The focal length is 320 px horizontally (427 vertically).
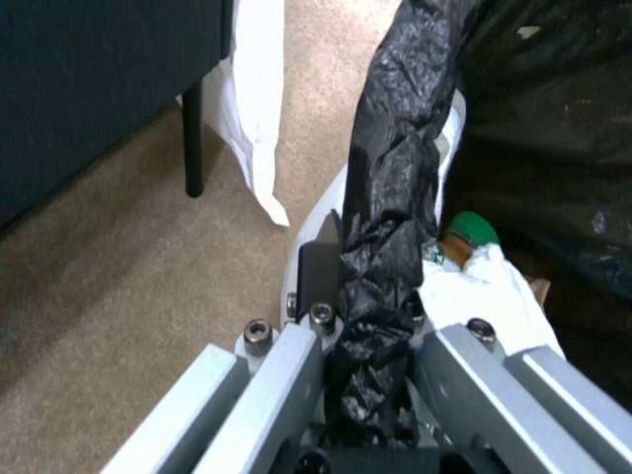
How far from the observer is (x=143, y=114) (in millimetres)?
298

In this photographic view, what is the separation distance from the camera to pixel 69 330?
391mm

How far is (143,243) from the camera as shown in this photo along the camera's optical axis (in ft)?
1.499

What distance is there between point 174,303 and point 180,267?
0.040m

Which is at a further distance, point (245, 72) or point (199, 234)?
point (199, 234)

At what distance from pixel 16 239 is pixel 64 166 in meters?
0.245

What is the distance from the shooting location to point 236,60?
0.397 metres

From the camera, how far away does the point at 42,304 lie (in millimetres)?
392

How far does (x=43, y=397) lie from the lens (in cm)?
35.9

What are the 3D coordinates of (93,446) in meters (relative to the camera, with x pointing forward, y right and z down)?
(0.355, -0.248, 0.175)

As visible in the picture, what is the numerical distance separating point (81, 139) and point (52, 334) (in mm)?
234

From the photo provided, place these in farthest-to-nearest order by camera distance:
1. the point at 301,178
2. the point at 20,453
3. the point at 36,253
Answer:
the point at 301,178, the point at 36,253, the point at 20,453

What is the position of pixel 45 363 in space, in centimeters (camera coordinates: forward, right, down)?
(37.2, -31.5, 11.1)

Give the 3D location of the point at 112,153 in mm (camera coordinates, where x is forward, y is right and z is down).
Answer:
(491, -312, -96)

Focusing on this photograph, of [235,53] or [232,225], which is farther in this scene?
[232,225]

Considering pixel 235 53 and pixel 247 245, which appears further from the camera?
pixel 247 245

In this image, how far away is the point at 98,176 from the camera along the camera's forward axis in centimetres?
47.3

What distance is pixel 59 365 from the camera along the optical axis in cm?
37.5

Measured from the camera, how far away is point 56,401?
0.361 meters

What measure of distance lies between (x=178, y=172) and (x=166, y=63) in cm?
23.9

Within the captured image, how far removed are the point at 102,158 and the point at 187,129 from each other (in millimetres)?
164

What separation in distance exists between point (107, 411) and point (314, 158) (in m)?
0.431

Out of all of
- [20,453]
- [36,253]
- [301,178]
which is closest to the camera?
[20,453]
